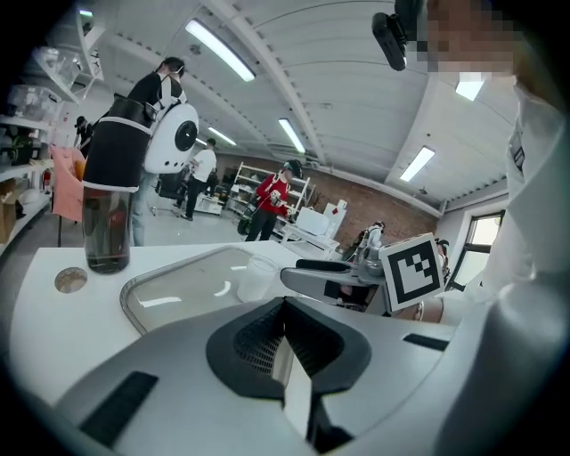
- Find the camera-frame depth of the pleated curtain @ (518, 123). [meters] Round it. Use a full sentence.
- I don't see any pleated curtain in this image.
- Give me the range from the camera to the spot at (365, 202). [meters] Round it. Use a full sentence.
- The depth of the spot at (365, 202) is 3.6 m.
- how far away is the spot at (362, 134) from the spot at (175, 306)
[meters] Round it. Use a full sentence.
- From the spot at (175, 306) to the spot at (362, 134) it is 3.3 m.
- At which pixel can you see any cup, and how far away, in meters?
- (256, 274), 0.2 m
